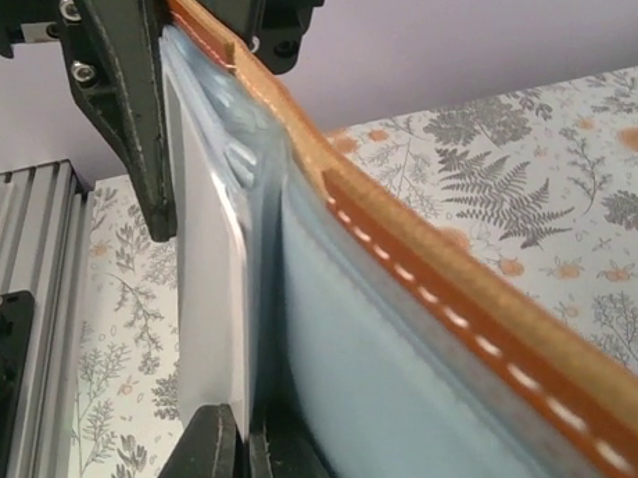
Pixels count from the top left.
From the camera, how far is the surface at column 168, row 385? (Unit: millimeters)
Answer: It's about 453 mm away.
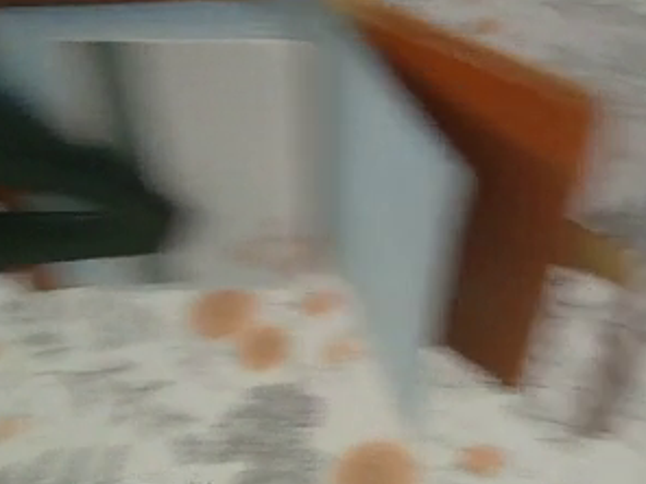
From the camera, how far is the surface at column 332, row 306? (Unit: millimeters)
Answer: It's about 534 mm away.
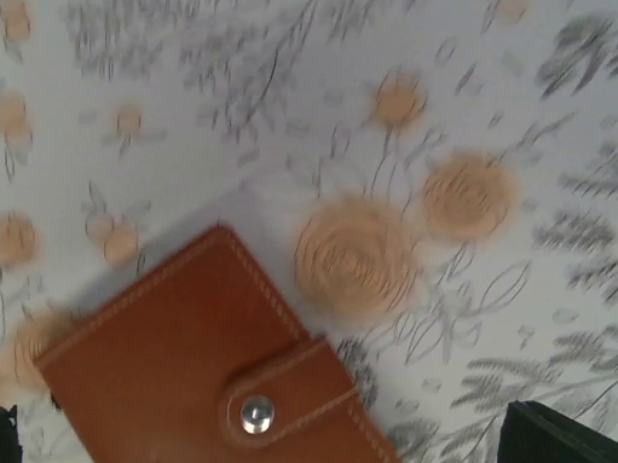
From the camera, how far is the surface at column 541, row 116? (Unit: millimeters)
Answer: It's about 177 mm away.
